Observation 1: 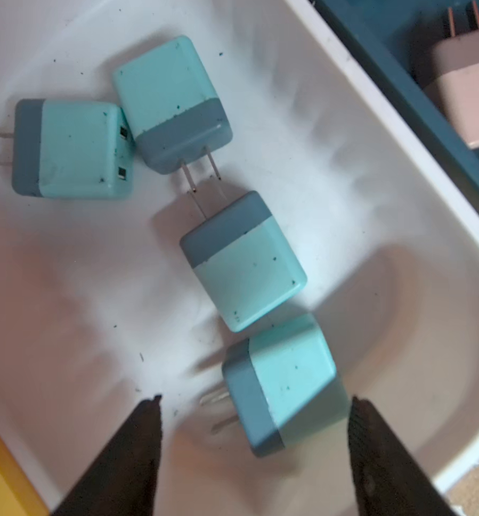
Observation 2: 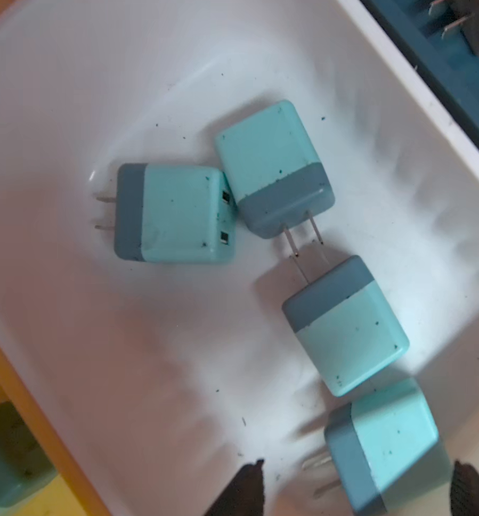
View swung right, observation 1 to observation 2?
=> no
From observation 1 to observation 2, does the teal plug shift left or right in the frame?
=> right
